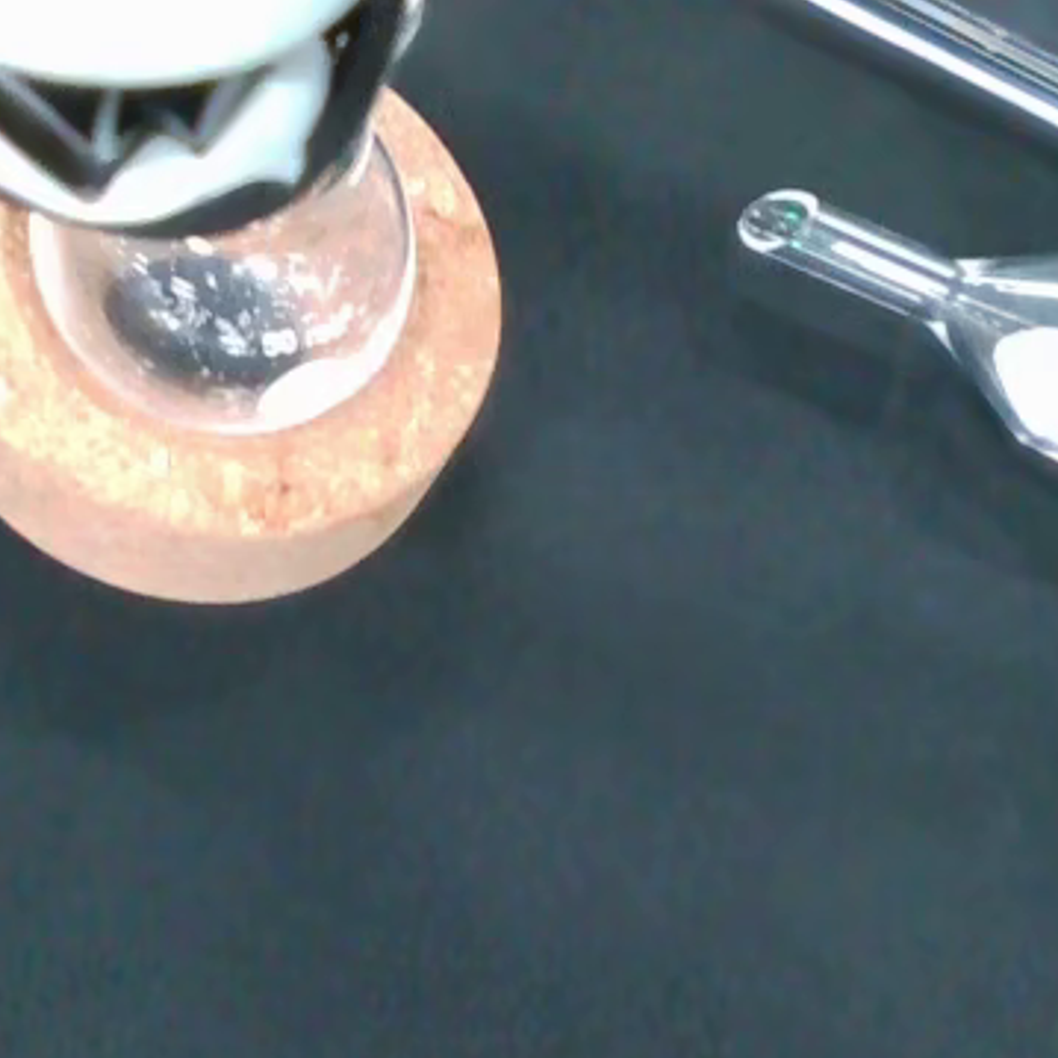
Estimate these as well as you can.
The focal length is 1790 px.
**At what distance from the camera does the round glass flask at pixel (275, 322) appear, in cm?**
23.7

